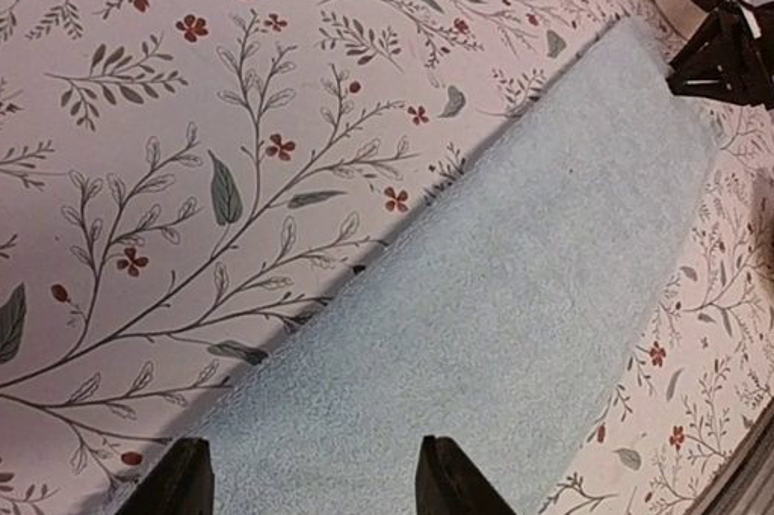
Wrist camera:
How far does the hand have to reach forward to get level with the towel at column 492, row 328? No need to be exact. I'd say 0.13 metres.
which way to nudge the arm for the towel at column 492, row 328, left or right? Right, no doubt.
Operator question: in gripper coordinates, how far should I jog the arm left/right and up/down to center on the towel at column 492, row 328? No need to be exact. The gripper should go 0.09 metres to the right and 0.08 metres down.
